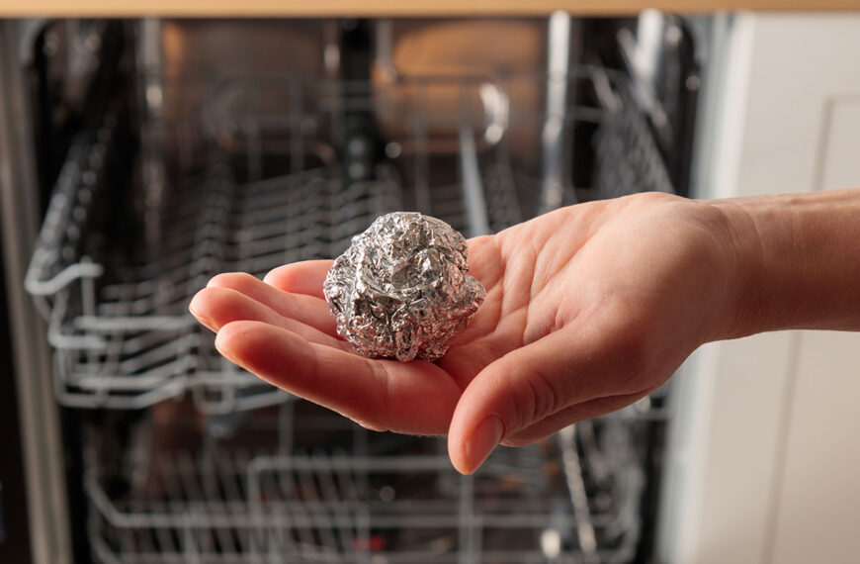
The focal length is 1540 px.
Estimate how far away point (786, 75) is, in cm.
56.3
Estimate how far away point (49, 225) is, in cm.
58.8
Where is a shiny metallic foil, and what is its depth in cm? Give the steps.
Pixel: (402, 287)
Edge pixels: (337, 330), (466, 247)
Span in the image = √((466 − 337)² + (330 − 247)²) = 153 px
True span ≈ 4.7 cm
Depth = focal length × true span / span in the image = 1540 × 4.7 / 153 = 47.3 cm
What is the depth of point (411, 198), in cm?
71.4
